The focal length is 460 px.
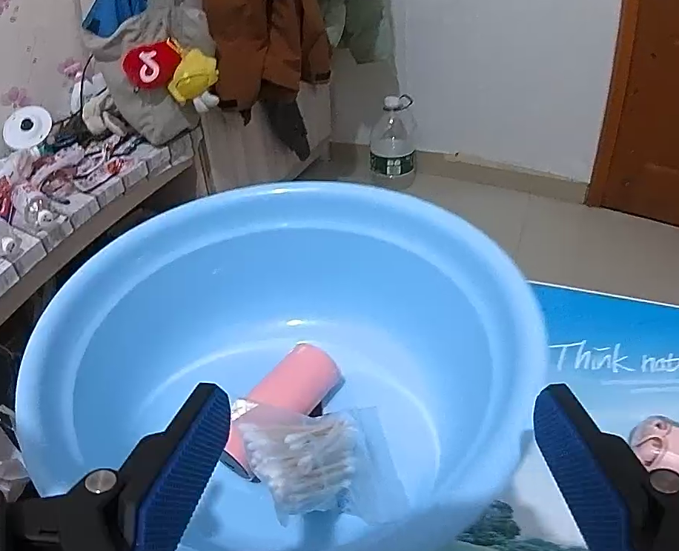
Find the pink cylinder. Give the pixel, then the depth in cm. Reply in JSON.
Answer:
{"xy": [292, 386], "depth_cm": 25.5}

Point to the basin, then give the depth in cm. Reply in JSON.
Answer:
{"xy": [203, 289], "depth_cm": 30.0}

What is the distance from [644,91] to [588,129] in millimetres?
247

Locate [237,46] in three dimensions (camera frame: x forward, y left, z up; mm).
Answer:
(931, 244, 522)

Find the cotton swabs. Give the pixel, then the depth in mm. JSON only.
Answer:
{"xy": [307, 456], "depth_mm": 196}

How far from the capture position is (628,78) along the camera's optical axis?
111.6 cm

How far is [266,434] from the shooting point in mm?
198

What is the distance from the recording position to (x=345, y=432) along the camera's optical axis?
22.9cm

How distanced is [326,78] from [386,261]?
0.96 metres

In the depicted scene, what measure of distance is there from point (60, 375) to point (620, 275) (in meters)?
1.37

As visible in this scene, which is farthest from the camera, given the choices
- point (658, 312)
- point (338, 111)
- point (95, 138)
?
point (338, 111)

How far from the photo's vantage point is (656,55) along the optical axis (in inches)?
40.38

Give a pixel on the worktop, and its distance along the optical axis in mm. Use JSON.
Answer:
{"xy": [562, 549], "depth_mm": 185}

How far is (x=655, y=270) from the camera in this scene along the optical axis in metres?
1.16

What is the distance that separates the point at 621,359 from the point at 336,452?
218mm

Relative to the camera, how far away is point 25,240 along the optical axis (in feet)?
2.32

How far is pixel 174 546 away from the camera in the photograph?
74 mm

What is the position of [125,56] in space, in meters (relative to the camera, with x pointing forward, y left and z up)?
(0.808, 0.466, 0.457)

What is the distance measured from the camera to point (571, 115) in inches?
51.44

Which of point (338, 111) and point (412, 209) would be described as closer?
point (412, 209)

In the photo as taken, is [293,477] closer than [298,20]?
Yes
